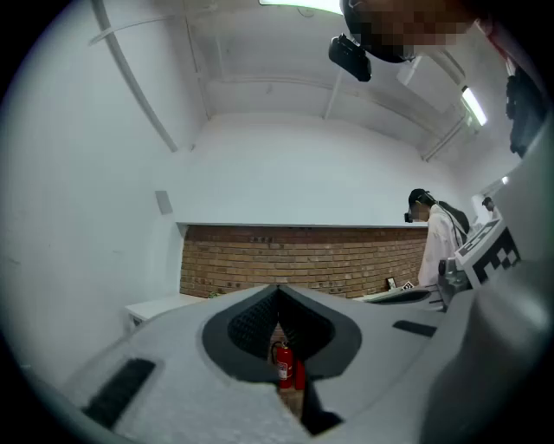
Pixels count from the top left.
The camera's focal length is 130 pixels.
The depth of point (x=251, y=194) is 1.161m.
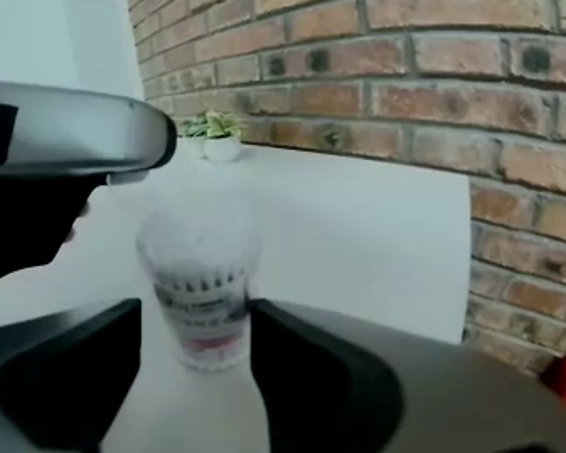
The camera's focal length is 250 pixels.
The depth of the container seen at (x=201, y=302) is 0.094m.
